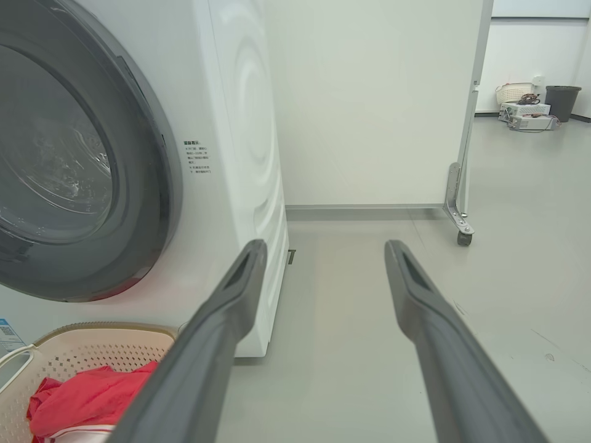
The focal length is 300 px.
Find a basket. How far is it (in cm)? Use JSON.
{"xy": [509, 91], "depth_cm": 292.1}
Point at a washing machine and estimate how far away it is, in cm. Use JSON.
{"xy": [101, 191], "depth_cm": 49.3}
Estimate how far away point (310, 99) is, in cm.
95.1
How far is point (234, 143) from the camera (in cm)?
46.2
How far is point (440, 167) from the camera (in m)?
1.02
